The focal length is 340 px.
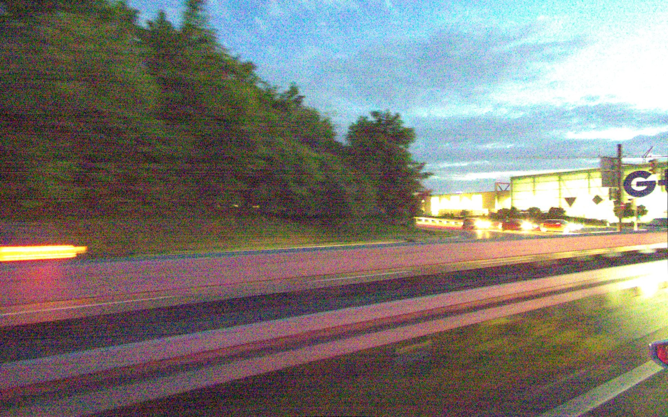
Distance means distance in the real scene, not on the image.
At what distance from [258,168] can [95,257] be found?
487 inches

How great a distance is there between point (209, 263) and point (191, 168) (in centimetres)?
846

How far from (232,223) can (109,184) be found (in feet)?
21.3

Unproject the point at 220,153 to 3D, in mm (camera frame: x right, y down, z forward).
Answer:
(-6401, -3022, 18806)

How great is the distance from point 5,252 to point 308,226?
53.5ft

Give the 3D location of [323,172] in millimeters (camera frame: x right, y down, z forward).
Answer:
(-958, -2698, 24702)

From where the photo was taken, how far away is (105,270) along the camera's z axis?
759 centimetres

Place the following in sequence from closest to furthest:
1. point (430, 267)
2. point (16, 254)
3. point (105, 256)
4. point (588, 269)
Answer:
point (430, 267) < point (588, 269) < point (16, 254) < point (105, 256)

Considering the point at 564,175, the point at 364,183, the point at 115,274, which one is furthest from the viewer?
the point at 564,175

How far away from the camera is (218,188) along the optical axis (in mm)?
18991

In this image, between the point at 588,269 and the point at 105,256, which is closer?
the point at 588,269

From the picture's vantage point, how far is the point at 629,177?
222 feet

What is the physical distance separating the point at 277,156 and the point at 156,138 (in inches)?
251

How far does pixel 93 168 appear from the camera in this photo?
16.5 meters

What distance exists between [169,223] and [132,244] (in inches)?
91.0

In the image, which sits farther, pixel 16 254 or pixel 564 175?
pixel 564 175

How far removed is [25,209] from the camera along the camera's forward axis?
15.3 metres

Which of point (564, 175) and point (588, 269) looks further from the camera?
point (564, 175)

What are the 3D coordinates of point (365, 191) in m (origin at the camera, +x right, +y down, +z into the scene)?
(2.10, -1.38, 24.69)

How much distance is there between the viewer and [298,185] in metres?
21.4

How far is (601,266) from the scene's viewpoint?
507 cm

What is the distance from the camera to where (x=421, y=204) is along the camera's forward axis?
31.8m

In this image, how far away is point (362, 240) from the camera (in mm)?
23569
